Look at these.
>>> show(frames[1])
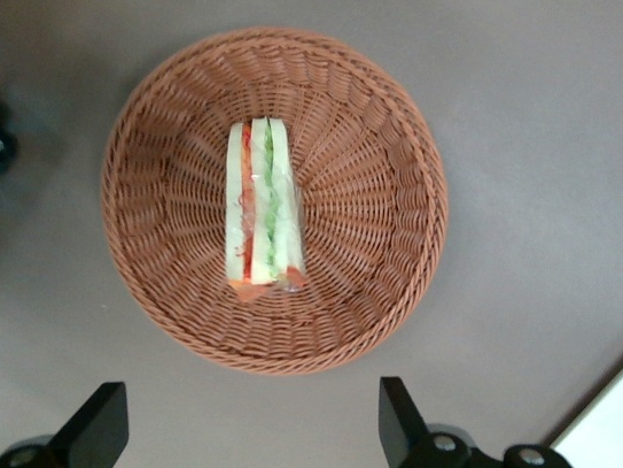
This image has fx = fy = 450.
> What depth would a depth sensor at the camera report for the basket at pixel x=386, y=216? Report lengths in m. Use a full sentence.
The camera is separated from the basket at pixel x=386, y=216 by 0.402 meters.
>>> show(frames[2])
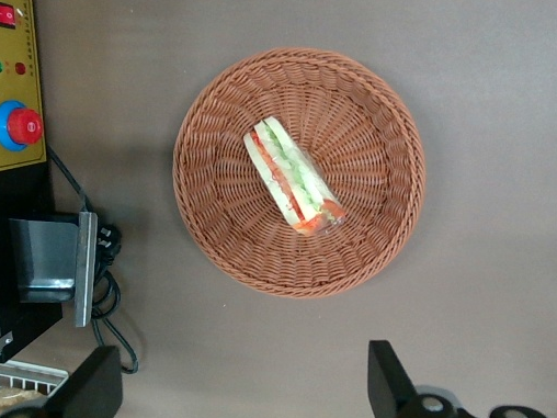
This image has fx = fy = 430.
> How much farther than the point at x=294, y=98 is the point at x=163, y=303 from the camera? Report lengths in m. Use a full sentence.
With the point at x=294, y=98 set to zero depth, the point at x=163, y=303 sits at 0.112 meters.
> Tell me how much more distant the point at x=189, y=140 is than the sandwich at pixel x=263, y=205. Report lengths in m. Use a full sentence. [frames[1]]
The distance from the camera to the point at x=189, y=140 minus the distance to the sandwich at pixel x=263, y=205 comes out to 0.075 meters.
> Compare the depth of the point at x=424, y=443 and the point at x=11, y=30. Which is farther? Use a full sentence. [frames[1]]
Seen from the camera, of the point at x=424, y=443 and the point at x=11, y=30 the further one is the point at x=11, y=30.
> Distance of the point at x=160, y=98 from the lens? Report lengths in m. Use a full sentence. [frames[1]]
From the lens, the point at x=160, y=98 is about 0.364 meters away.
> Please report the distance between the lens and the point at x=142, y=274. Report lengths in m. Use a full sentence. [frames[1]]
The point at x=142, y=274 lies at roughly 0.406 meters from the camera.
